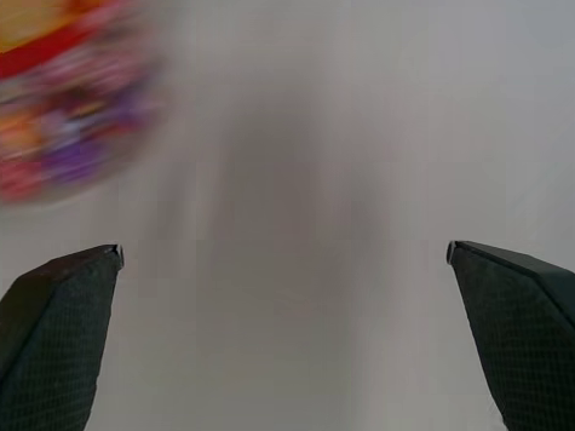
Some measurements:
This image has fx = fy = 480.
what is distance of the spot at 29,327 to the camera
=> ~0.063 metres.
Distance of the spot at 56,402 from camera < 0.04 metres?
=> No.
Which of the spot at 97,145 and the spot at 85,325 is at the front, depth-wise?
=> The spot at 85,325.
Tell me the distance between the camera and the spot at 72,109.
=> ~0.189 metres.
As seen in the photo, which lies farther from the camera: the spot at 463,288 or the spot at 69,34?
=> The spot at 69,34.
